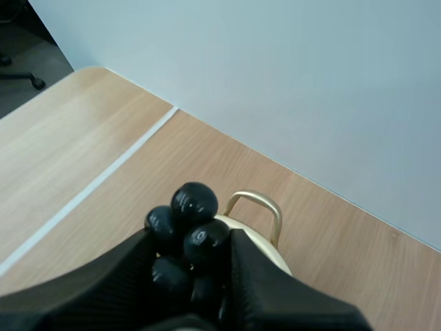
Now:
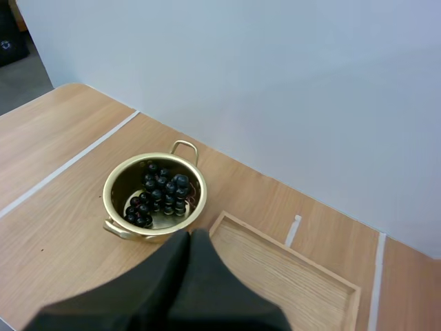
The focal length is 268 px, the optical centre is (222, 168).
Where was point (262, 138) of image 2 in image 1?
[425, 179]
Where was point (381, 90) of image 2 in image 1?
out of view
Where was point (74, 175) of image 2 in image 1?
[71, 234]
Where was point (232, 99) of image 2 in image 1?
[363, 96]
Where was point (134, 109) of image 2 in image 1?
[171, 105]
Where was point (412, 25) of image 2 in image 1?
out of view
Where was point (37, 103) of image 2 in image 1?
[38, 104]
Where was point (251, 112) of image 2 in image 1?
[412, 126]
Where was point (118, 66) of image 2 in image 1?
[137, 37]
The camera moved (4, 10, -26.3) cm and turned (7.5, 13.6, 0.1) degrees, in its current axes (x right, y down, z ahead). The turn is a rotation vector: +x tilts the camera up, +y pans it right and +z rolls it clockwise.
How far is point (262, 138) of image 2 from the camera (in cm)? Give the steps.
In image 1: (425, 179)
Lens distortion: small
Corrected for the turn = (425, 179) rotated by (-7.5, -13.6, -0.1) degrees = (341, 211)
Parallax in x = 341 − 262 = 79 px
Pixels from centre = 341 − 222 = 119 px
Depth = (focal length × move right − pixels from centre × move ahead) ÷ parallax = (268 × 4 − 119 × (-26.3)) ÷ 79 = (1072 − (-3129.7)) ÷ 79 = 4201.7 ÷ 79 = 53.2 cm
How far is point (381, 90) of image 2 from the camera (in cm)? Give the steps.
In image 1: out of view, so can't triangulate
Depth by eye ≈ 36.5 cm
